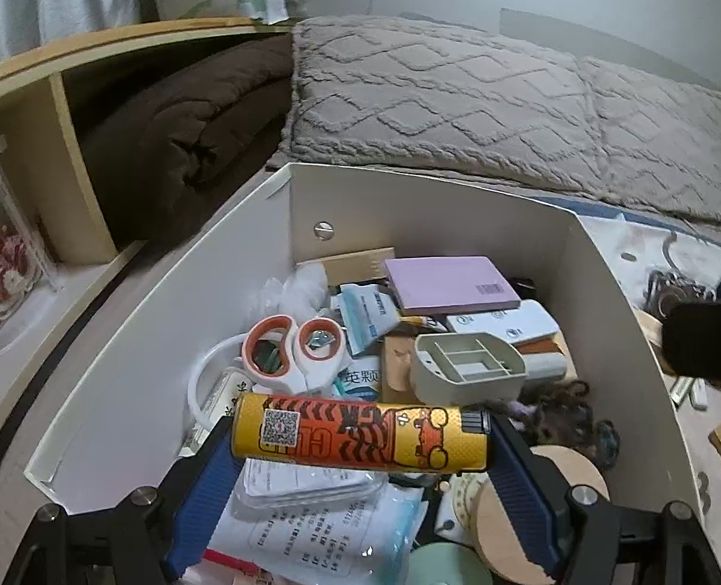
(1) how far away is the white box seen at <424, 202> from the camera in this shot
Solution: Roughly 31.2cm.
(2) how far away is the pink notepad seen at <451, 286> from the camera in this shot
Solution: Roughly 26.7cm.
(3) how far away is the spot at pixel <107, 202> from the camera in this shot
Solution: Roughly 36.1cm.
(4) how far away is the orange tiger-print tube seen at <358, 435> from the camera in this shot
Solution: Roughly 9.9cm.
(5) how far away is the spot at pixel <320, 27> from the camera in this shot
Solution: Roughly 62.6cm.
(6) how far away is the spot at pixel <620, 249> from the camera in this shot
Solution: Roughly 42.3cm.
